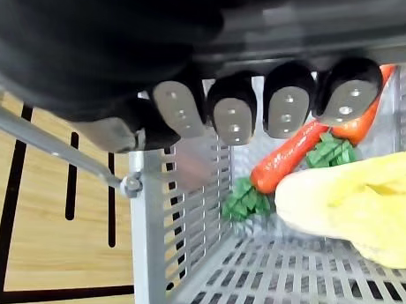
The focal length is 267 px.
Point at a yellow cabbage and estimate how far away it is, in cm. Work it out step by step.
Position in the image: (375, 206)
Endpoints: (360, 161), (374, 262)
Apparent size = √((374 - 360)² + (262 - 161)²) = 102 px
True size ≈ 9.9 cm
Depth = focal length × true size / apparent size = 267 × 9.9 / 102 = 25.9 cm
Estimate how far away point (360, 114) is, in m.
0.083
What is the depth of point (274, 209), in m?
0.328
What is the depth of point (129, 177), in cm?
19.7
